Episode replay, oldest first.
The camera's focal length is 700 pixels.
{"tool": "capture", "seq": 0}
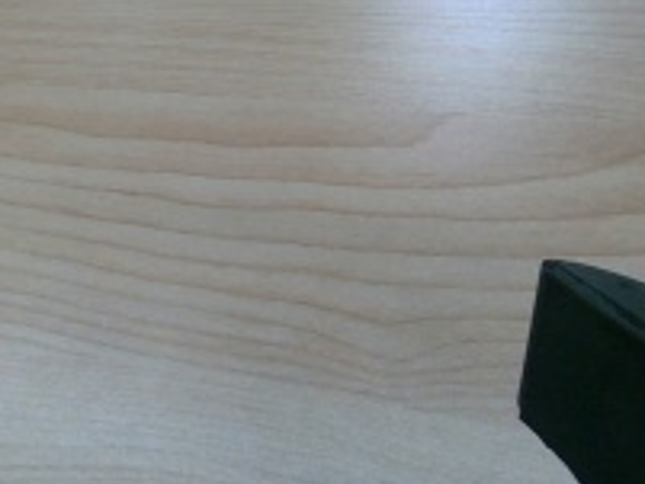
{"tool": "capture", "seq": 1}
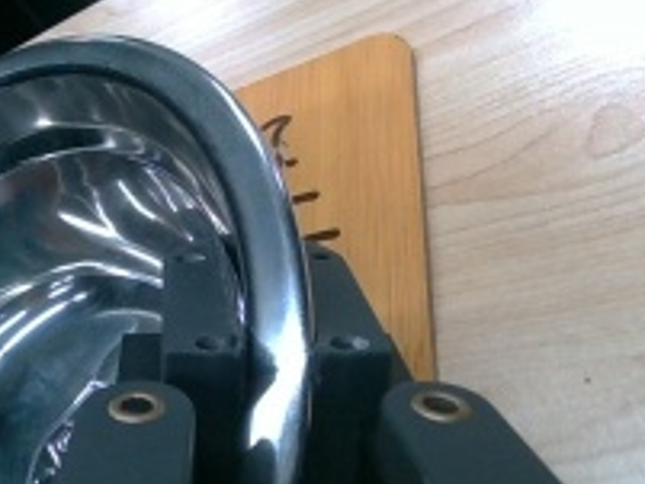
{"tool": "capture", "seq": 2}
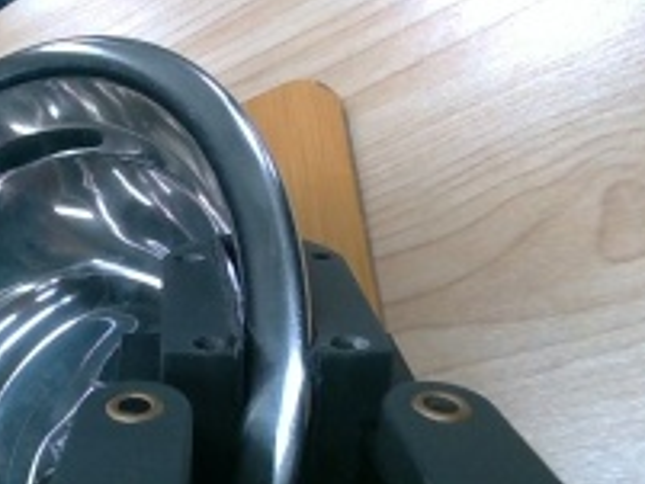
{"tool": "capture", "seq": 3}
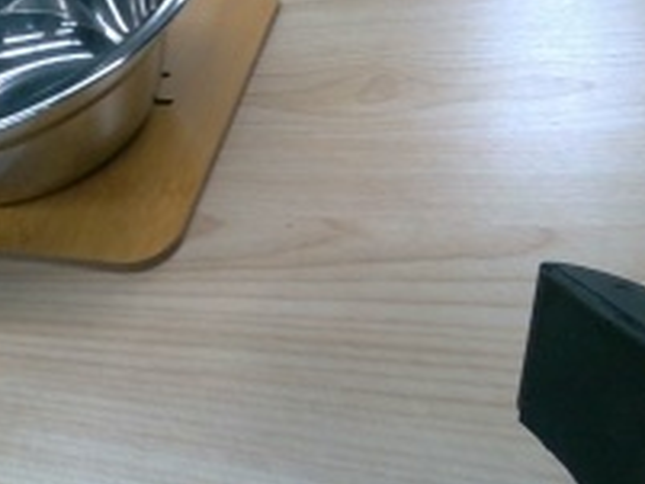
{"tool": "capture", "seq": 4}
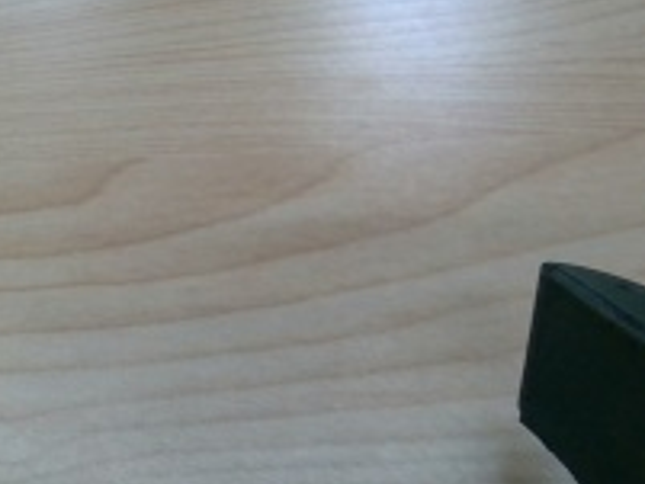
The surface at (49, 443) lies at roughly 11.8 cm from the camera.
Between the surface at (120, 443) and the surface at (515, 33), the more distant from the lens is the surface at (515, 33).
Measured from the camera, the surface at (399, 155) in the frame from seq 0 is 18.6 cm away.
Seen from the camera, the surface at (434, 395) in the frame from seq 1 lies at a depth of 7.8 cm.
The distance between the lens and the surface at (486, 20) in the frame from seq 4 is 18.4 cm.
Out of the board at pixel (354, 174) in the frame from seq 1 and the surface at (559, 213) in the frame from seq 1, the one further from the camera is the board at pixel (354, 174) in the frame from seq 1.
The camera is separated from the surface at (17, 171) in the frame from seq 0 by 18.2 cm.
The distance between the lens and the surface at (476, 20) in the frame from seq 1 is 21.1 cm.
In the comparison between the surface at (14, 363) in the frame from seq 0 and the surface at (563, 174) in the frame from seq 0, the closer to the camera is the surface at (14, 363) in the frame from seq 0.
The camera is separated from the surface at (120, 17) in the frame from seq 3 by 23.5 cm.
